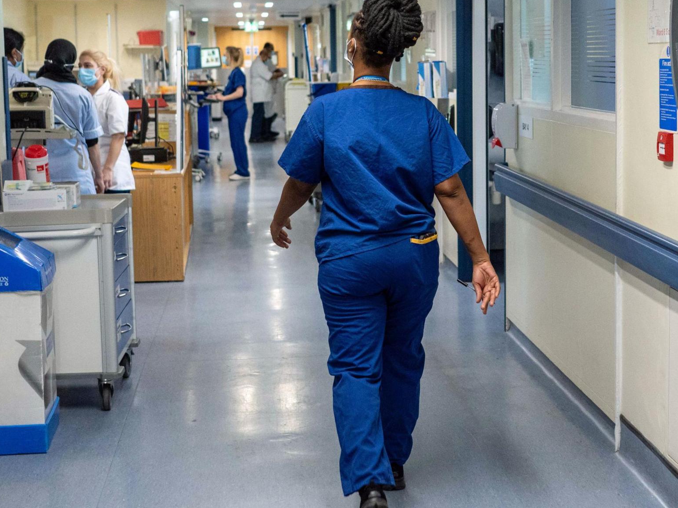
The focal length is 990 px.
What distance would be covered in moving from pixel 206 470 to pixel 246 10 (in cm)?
1751

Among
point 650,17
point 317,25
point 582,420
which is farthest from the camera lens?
point 317,25

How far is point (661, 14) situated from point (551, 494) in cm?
146

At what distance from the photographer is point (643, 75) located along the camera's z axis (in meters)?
2.97

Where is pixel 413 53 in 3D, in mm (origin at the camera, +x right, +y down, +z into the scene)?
(638, -1719, 8473)

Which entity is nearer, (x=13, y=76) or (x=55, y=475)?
(x=55, y=475)

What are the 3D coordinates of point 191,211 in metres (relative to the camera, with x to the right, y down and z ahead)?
(-1.18, -0.34, 7.89)

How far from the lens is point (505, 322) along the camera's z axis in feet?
16.6

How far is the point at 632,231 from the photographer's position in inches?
118

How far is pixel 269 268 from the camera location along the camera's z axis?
21.9 feet

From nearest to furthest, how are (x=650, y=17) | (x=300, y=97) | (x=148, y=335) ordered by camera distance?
1. (x=650, y=17)
2. (x=148, y=335)
3. (x=300, y=97)

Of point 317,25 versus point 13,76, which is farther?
point 317,25

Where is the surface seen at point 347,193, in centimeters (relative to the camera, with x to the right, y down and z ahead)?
(2, -16, 266)

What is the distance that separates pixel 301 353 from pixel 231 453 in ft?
4.14

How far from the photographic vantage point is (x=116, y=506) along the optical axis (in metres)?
2.99

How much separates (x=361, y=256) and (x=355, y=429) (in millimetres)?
478

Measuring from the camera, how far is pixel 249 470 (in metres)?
3.26

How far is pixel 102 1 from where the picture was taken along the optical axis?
16.2m

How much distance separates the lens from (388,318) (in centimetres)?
283

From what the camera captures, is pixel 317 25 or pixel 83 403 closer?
pixel 83 403

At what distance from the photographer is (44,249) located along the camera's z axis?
11.6ft

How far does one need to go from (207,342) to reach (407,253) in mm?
2374

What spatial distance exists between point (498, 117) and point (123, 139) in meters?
2.30
